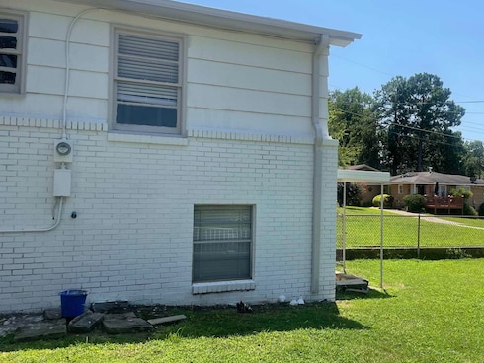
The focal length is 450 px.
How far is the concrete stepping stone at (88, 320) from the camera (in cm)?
474.6
